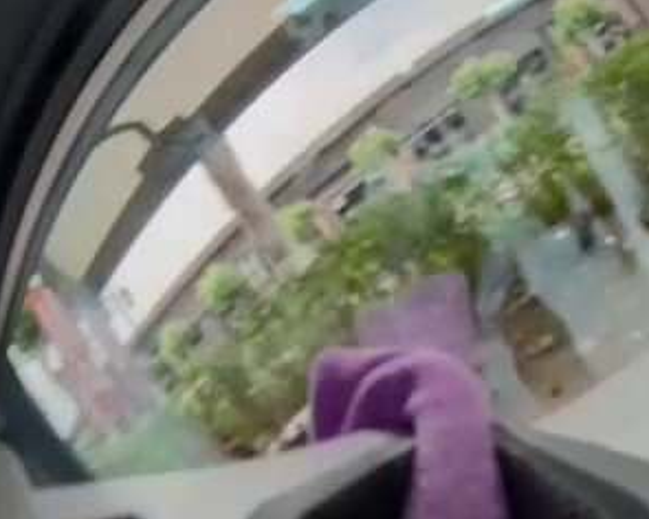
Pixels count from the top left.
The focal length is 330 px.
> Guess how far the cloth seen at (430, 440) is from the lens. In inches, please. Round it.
3 in
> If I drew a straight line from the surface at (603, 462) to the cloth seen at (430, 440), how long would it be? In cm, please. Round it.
5 cm
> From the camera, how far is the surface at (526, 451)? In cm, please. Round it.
7 cm
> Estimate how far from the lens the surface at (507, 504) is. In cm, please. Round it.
7 cm
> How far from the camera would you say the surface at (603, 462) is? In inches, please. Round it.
2 in
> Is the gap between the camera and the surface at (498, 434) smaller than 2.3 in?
No
